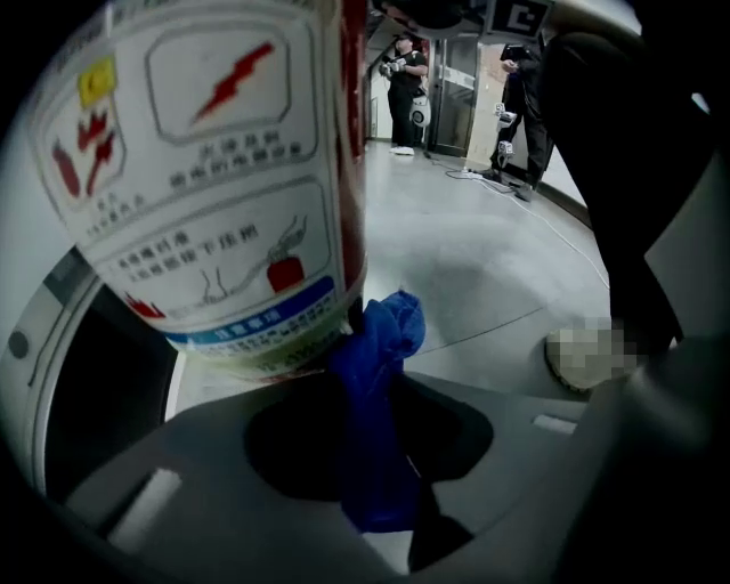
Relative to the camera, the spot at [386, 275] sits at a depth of 323 mm.
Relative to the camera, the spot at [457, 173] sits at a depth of 1057 mm.
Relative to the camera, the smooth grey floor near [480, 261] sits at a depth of 350 mm.
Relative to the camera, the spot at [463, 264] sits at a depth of 343 mm.
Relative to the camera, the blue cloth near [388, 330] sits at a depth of 103 mm.
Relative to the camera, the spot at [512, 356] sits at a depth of 205 mm.
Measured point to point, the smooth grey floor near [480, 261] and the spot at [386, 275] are 231 mm apart.
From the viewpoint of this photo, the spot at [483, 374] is 194 mm away.
